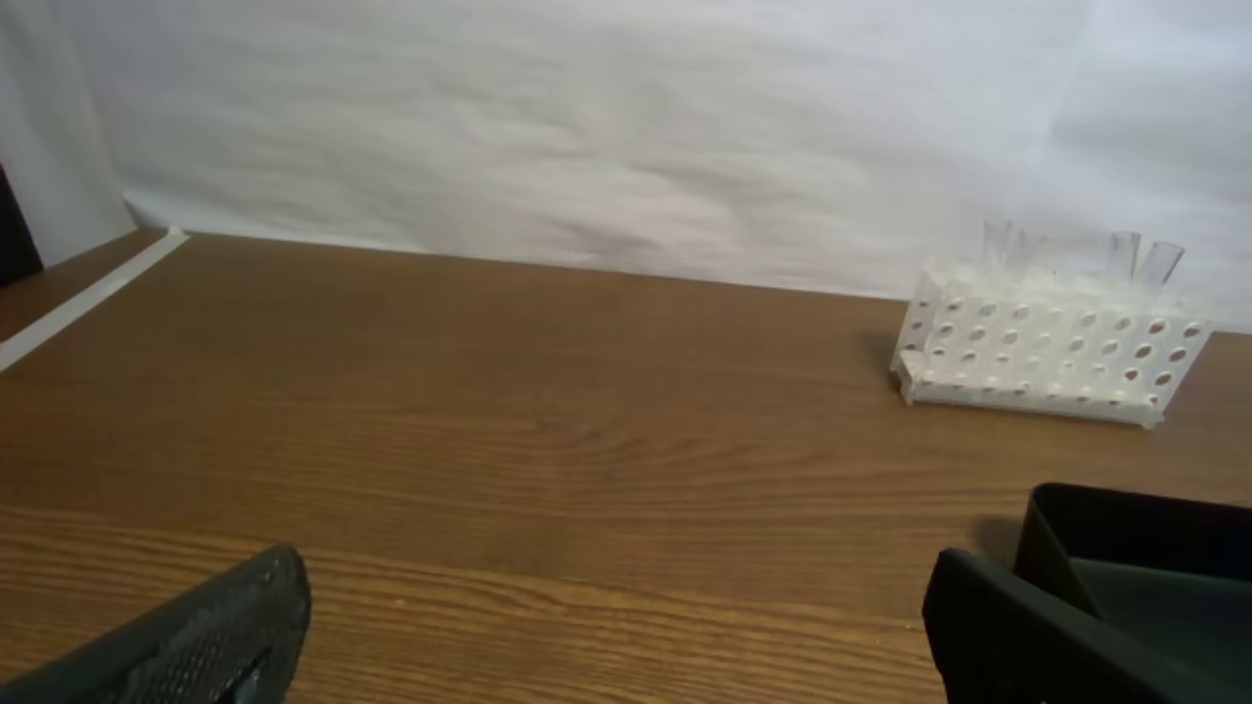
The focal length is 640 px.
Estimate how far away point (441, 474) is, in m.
0.372
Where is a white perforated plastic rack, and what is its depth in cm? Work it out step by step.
Location: (1045, 343)
Opposite edges: (1045, 411), (1058, 277)
Apparent span = √((1058 - 1045)² + (411 - 277)²) = 135 px
True span ≈ 9.6 cm
Distance from the camera = focal length · true span / apparent span = 640 · 9.6 / 135 = 45.5 cm
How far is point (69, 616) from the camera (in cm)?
27.8
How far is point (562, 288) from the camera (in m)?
0.604
